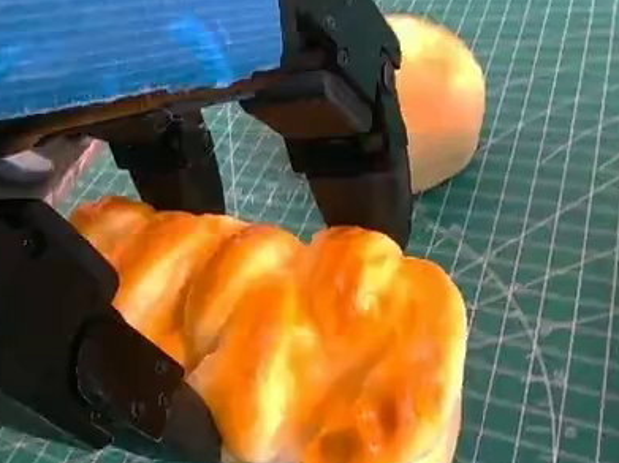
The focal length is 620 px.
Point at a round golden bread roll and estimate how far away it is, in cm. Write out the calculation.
Location: (440, 76)
Endpoints: (431, 23), (454, 174)
Span in the image = √((454 - 431)² + (174 - 23)²) = 153 px
True span ≈ 5.7 cm
Distance from the camera = focal length · true span / span in the image = 620 · 5.7 / 153 = 23.1 cm
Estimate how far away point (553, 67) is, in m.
0.268
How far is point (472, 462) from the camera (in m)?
0.164
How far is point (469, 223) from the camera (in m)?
0.219
